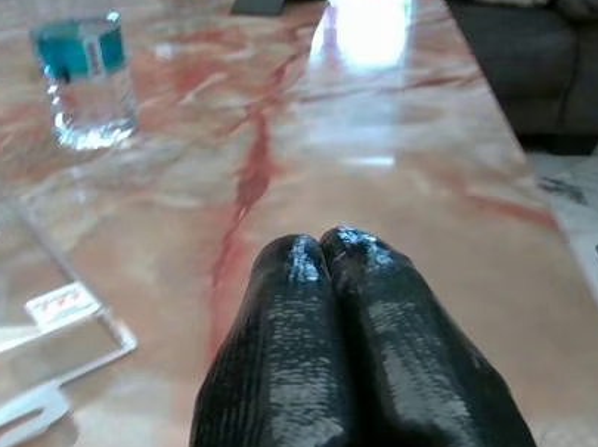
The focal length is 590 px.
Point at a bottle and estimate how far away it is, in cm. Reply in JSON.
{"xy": [77, 44], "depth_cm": 32.3}
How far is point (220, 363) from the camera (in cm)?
7.2
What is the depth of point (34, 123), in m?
0.395
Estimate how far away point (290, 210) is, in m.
0.287
